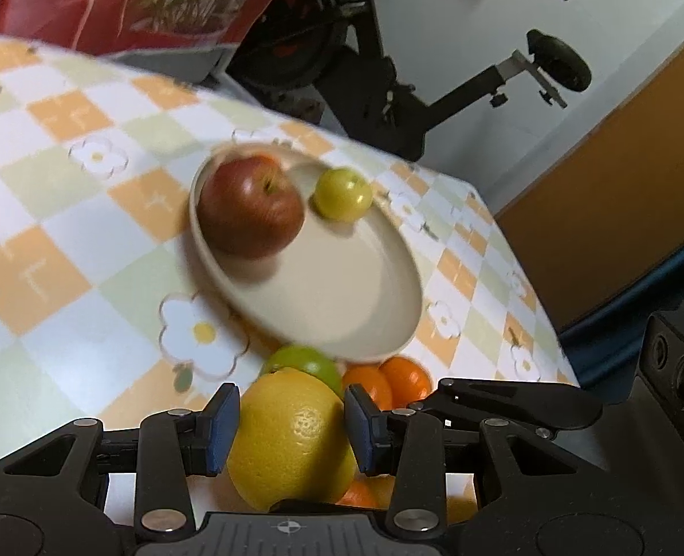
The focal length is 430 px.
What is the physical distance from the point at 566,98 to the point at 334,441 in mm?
1456

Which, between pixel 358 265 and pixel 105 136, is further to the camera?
pixel 358 265

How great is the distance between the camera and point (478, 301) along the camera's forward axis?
458mm

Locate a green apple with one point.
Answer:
(307, 361)

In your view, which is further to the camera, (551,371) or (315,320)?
(551,371)

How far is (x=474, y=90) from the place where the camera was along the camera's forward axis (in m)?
1.067

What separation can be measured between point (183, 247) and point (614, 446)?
26.7 cm

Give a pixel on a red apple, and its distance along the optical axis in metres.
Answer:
[250, 210], 0.240 metres

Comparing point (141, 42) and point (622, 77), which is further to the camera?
point (622, 77)

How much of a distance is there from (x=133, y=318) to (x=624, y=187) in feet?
3.010

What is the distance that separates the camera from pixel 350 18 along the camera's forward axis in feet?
3.620

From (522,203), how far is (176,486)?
0.941 meters

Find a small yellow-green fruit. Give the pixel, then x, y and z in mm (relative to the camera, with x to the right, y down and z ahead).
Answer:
[343,194], at (2, -68, 342)

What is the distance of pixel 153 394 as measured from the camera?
0.197 metres

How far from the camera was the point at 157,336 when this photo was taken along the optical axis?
0.216 metres

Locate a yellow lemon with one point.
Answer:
(293, 447)

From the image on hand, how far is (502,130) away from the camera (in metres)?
1.349

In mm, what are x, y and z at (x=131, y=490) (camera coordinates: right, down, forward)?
(-94, 97, 160)

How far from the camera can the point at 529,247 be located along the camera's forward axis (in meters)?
0.909

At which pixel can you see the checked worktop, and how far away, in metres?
(12, 204), 0.196 metres

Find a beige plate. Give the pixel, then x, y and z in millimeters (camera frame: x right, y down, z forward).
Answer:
(327, 290), at (-10, 9, 315)

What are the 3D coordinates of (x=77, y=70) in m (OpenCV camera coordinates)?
(-0.227, -0.188, 0.293)

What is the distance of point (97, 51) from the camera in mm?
736
